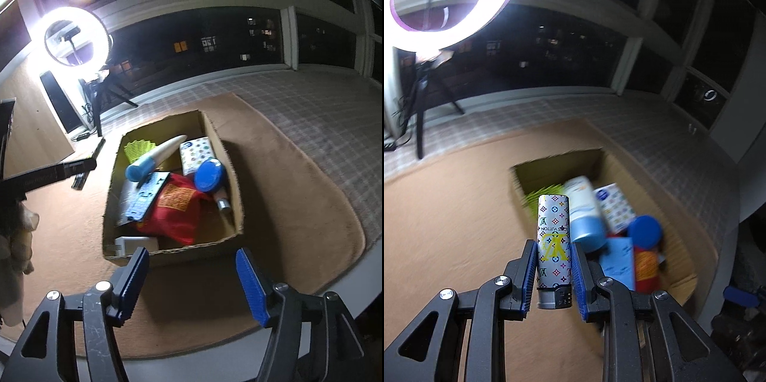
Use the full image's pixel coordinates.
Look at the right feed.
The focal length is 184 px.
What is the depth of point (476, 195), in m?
0.278
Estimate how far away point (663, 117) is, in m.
0.771
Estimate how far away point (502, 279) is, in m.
0.079
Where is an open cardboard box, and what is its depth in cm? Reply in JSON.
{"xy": [674, 245], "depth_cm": 22.0}
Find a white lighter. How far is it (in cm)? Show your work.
Position in the image: (553, 232)
Opposite edges: (537, 251), (569, 251)
Size in pixels = 569 - 537 = 32 px
Actual size: about 2.0 cm
Depth = focal length * actual size / size in pixels = 184 * 2.0 / 32 = 11.5 cm
